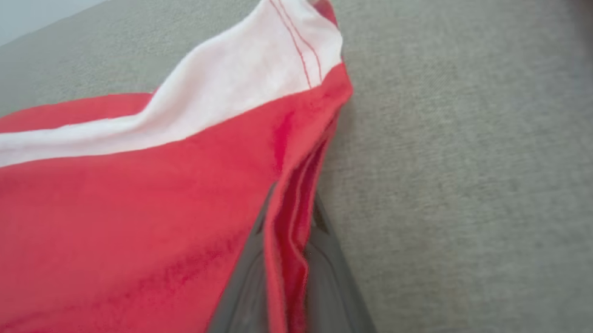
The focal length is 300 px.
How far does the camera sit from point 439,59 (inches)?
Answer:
5.0 inches.
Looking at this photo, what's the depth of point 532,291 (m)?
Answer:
0.080 meters.
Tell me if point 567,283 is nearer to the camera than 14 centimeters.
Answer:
Yes.
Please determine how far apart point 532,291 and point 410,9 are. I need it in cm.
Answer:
13.3 centimeters.
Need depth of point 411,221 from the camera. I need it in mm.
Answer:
97 millimeters.
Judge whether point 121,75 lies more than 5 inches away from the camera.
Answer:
Yes.
